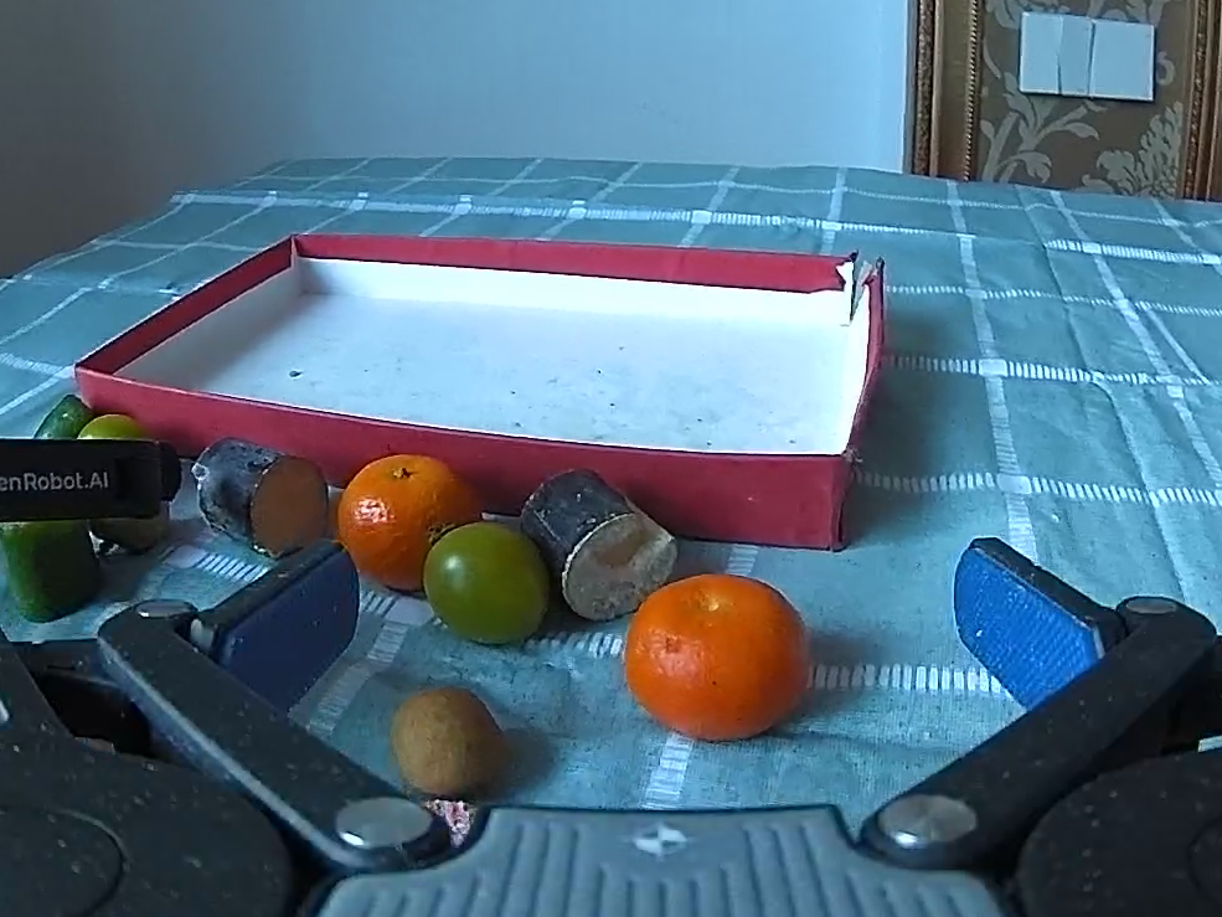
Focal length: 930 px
Q: If pixel size alone were used to judge real size, would that method underestimate or overestimate the green tomato @ (484, 572) relative to the light switch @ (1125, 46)?
A: Overestimate
Q: If a spotlight sweeping sideways lit the light switch first and then the green tomato @ (484, 572), which way was it moving, left or right?
A: Left
Q: A robot computes the horizontal offset from the light switch to the green tomato @ (484, 572) in image pixels, with x increasing rightward. Is that offset positive or negative?
A: Negative
Q: With only the camera's flash lighting them and equally reflective surfaces, which should I tell someone will look brighter, the light switch or the green tomato @ (484, 572)?
A: The green tomato
